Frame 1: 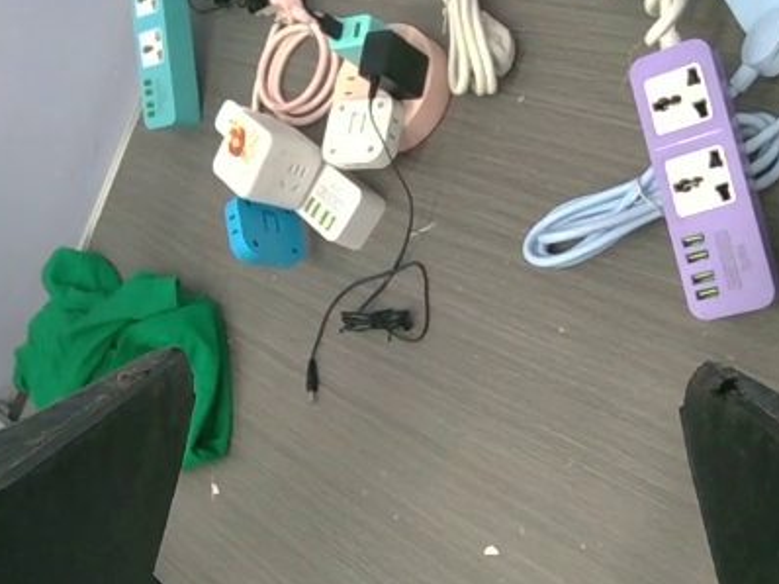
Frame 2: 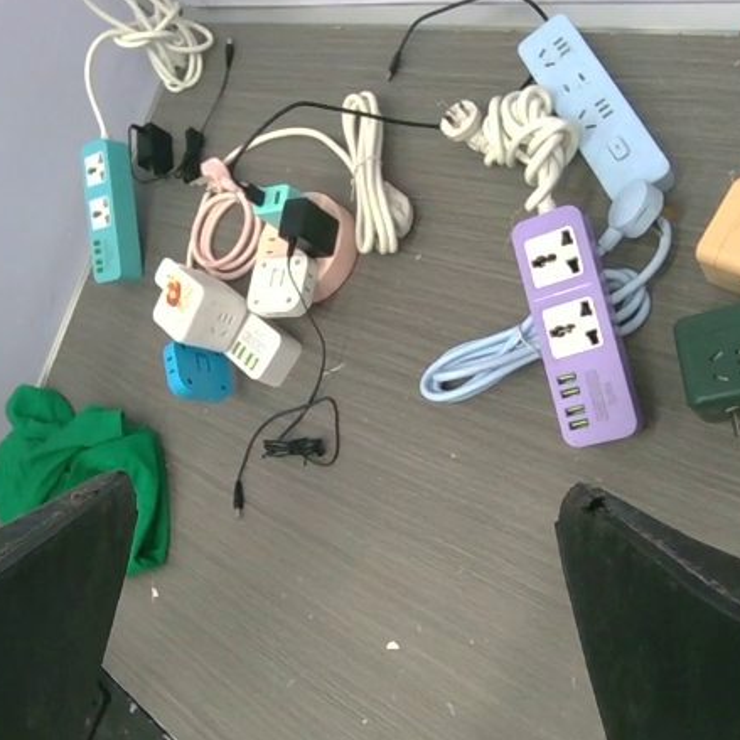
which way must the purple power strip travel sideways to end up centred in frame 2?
Left.
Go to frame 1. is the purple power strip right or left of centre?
Right.
